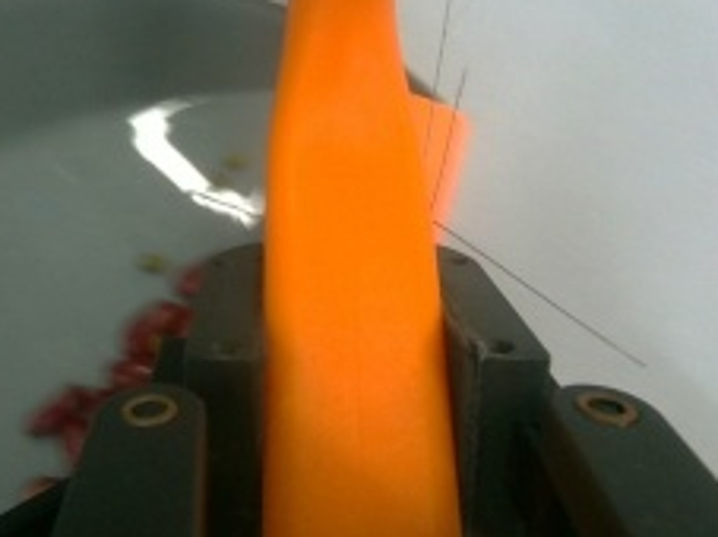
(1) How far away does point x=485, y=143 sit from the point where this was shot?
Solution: 184mm from the camera.
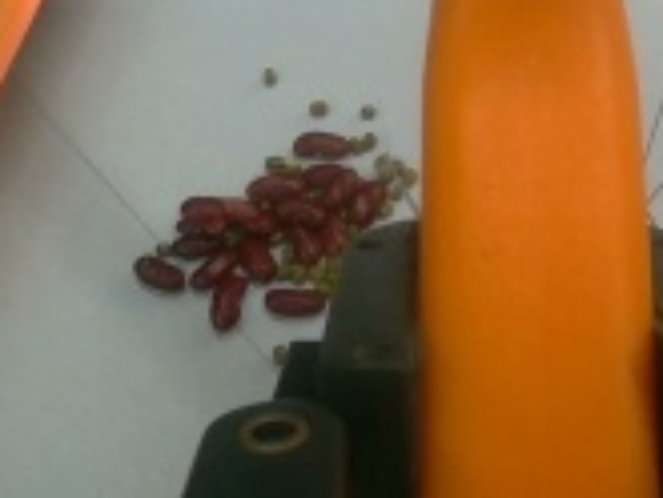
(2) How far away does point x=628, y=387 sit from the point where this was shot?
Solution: 78mm from the camera.
